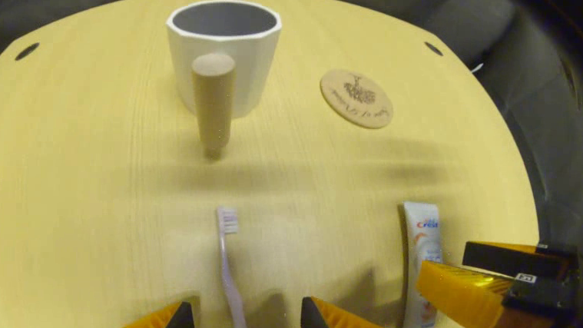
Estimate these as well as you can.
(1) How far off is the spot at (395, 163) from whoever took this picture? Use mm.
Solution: Depth: 264 mm.
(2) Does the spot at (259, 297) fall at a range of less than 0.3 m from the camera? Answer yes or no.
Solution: yes
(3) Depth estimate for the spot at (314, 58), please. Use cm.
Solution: 31.0 cm.
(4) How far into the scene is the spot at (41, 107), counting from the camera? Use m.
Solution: The spot at (41, 107) sits about 0.173 m away.
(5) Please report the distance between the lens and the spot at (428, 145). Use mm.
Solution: Around 299 mm.
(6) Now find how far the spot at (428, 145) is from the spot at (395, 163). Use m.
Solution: It's about 0.082 m.
